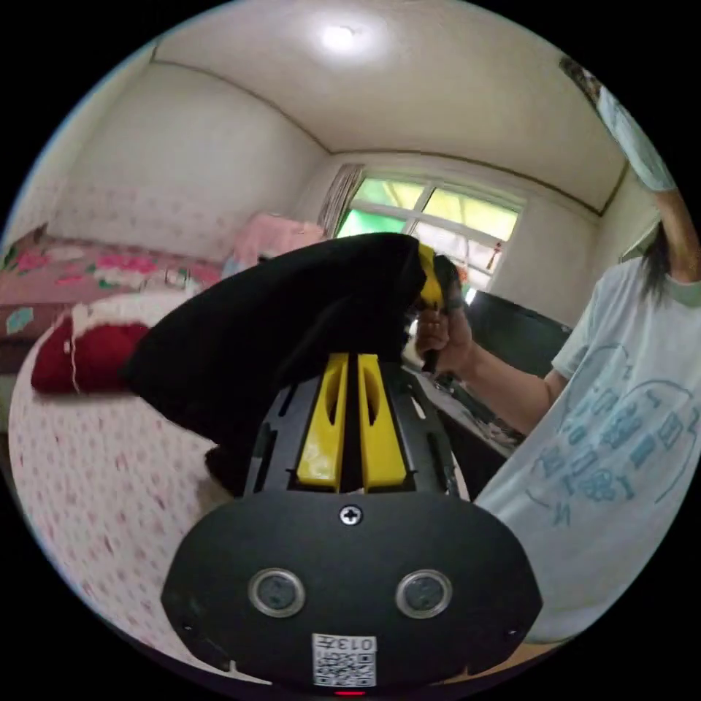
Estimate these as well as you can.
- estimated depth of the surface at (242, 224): 1.9m
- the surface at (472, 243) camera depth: 1.5m
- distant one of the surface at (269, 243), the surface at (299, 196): The surface at (299, 196)
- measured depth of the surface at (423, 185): 1.6m
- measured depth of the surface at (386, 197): 1.9m
